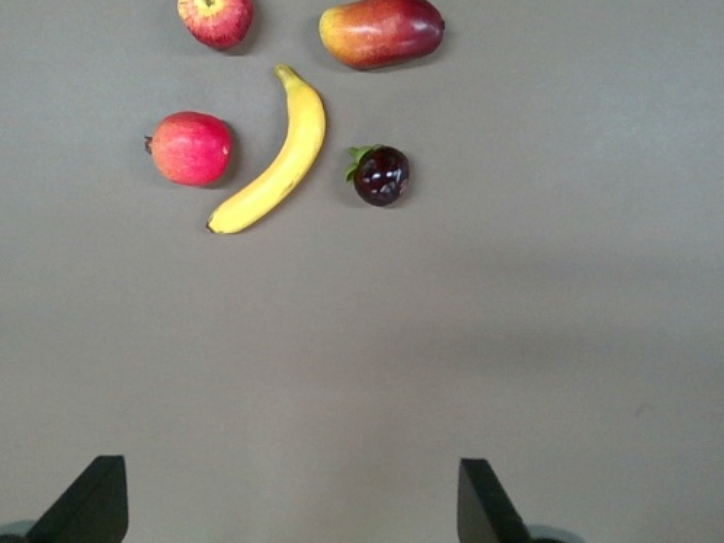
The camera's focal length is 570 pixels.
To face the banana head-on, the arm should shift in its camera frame up.
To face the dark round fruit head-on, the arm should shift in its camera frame up.
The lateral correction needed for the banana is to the left.
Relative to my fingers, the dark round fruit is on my right.
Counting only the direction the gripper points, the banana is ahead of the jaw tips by 43.0 cm.
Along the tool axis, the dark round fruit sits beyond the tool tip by 41.3 cm.
